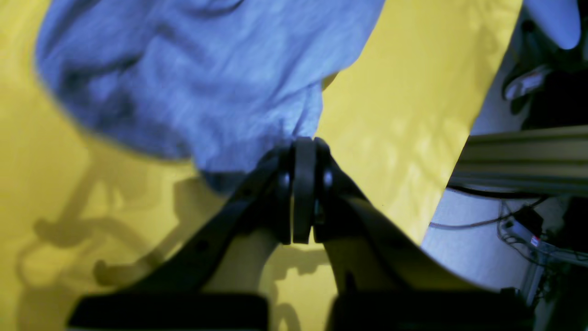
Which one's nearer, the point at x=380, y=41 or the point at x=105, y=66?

the point at x=105, y=66

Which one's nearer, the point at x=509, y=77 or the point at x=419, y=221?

the point at x=419, y=221

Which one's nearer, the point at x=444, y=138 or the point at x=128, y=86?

the point at x=128, y=86

